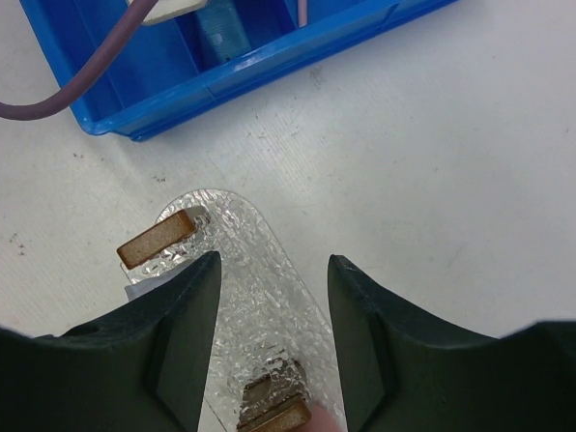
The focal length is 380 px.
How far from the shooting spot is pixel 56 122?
0.35 metres

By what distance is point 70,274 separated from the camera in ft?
1.18

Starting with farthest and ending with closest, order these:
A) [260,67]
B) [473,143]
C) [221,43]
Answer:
[473,143], [221,43], [260,67]

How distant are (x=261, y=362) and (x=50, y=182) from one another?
26.5 centimetres

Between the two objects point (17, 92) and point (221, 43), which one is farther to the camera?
point (17, 92)

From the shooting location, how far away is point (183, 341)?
92mm

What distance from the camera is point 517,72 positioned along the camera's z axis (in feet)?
1.18

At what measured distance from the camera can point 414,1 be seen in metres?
0.29

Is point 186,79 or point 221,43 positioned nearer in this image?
point 221,43

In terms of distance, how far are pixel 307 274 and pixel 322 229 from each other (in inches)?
1.81

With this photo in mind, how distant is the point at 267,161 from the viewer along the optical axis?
35.8 centimetres

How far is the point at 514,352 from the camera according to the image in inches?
1.52

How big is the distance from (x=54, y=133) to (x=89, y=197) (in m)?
0.07

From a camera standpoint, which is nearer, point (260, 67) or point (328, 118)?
point (260, 67)

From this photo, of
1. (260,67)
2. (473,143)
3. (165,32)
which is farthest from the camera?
(473,143)

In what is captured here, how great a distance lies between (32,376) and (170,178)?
330 millimetres

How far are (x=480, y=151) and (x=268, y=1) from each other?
0.24 meters

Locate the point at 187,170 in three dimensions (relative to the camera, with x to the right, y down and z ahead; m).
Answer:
(-0.094, -0.043, 0.356)

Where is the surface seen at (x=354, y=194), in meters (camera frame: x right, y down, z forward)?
(0.063, -0.020, 0.363)

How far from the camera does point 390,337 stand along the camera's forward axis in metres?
0.07

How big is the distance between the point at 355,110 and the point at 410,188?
9.1 centimetres

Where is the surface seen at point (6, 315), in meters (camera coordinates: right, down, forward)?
(-0.274, 0.097, 0.360)

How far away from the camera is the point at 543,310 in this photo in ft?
1.24
